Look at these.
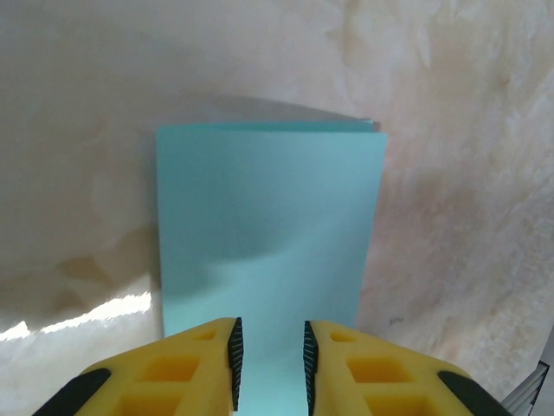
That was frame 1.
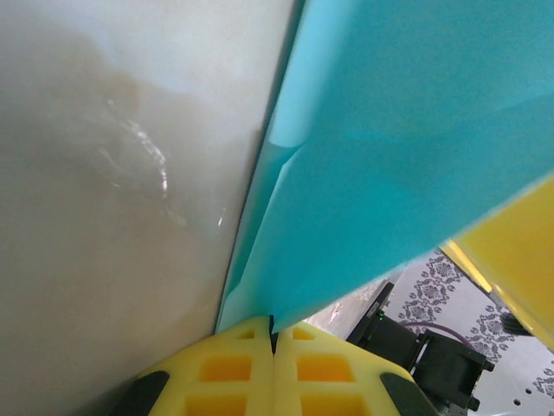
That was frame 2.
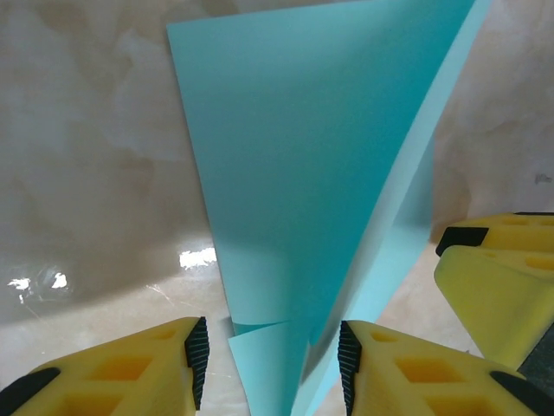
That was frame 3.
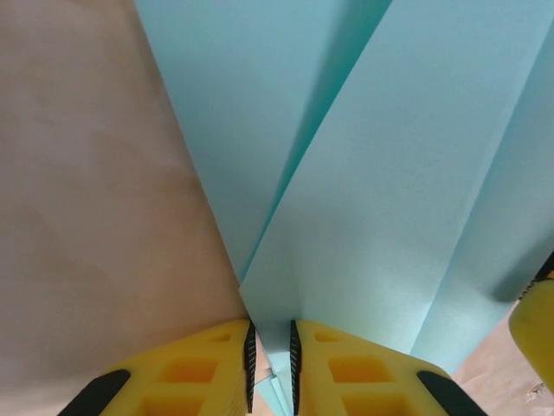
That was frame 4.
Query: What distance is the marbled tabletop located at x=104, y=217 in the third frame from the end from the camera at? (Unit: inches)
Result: Roughly 1.6 inches.
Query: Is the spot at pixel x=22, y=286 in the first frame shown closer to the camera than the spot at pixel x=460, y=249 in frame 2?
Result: No.
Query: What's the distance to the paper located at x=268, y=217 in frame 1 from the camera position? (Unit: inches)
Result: Roughly 4.8 inches.
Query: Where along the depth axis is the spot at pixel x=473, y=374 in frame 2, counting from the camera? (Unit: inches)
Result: Roughly 15.1 inches.
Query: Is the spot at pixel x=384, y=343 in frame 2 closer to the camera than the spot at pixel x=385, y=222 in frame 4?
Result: No.
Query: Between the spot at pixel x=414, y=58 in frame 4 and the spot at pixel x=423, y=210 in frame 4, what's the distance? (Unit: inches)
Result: Roughly 1.6 inches.
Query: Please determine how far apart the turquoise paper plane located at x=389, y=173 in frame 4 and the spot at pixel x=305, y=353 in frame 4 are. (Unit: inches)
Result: Roughly 1.8 inches.
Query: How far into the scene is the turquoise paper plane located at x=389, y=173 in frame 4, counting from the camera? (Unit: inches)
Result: Roughly 3.3 inches.
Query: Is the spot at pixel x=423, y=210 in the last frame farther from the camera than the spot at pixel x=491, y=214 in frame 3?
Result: No.
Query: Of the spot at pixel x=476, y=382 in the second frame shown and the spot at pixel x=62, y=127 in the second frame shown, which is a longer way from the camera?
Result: The spot at pixel x=476, y=382 in the second frame shown.
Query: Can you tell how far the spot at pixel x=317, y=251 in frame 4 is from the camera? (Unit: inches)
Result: Roughly 3.4 inches.
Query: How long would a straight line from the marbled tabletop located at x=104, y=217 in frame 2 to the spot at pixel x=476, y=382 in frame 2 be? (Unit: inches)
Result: Roughly 18.3 inches.
